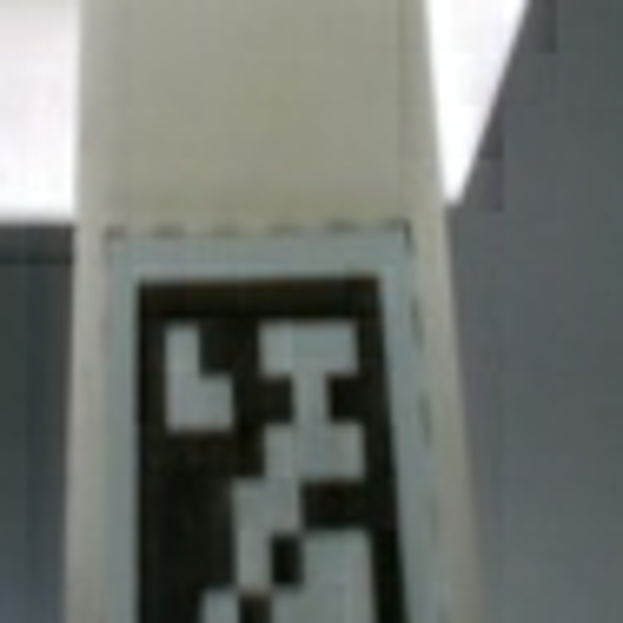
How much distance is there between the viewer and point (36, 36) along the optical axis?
0.444 ft

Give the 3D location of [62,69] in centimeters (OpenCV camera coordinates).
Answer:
(-3.4, -1.8, 13.9)

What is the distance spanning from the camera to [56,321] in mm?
213

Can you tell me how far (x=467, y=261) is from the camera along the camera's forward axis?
0.226 metres

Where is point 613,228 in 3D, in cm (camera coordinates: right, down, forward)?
(6.3, -1.0, 22.9)

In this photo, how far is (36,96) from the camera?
14.0 centimetres

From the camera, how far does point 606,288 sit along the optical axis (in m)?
0.240

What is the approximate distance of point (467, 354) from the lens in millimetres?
244

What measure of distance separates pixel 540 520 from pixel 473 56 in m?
0.151

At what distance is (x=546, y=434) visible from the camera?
0.266 meters

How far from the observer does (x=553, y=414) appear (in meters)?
0.262

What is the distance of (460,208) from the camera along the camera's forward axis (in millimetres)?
217

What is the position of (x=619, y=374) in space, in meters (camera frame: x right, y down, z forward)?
(0.072, 0.008, 0.258)
